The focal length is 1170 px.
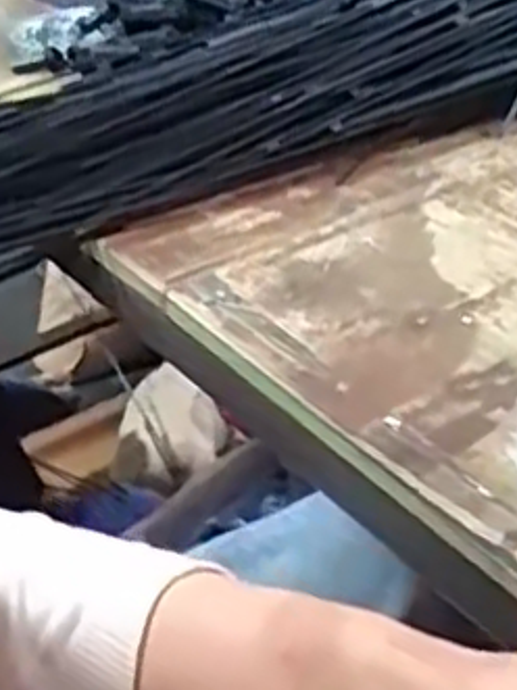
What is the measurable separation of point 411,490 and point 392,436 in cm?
3.3

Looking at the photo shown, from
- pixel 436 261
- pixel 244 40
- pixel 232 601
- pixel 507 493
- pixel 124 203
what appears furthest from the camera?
pixel 244 40

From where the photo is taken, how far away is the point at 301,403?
533mm

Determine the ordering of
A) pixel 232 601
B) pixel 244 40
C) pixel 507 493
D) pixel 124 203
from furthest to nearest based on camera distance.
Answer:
pixel 244 40 → pixel 124 203 → pixel 507 493 → pixel 232 601

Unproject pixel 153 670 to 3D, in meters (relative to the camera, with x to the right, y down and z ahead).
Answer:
(-0.028, 0.086, 0.311)

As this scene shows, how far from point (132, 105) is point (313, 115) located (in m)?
0.129

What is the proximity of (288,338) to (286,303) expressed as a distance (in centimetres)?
3.1

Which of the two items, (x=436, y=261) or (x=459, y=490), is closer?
(x=459, y=490)

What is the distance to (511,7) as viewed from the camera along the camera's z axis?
0.750 m

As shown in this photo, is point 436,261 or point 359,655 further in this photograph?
point 436,261

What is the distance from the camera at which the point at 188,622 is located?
31.0cm

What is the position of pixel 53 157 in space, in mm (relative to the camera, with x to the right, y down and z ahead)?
(-124, -114, 731)

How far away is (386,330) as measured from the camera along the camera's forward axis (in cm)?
56.7

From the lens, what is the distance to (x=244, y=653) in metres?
0.292

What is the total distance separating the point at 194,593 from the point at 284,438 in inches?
9.29

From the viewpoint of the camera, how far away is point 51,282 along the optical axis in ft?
5.575

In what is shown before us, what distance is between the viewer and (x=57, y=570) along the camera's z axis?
13.83 inches

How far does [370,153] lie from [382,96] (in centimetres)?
3.6

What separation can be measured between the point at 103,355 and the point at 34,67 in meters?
0.801

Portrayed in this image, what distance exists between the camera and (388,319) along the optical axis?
0.576m

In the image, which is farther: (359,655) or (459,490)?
(459,490)

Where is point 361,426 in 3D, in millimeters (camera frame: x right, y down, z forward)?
(45, 36, 510)

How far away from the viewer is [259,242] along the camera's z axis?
65.4cm
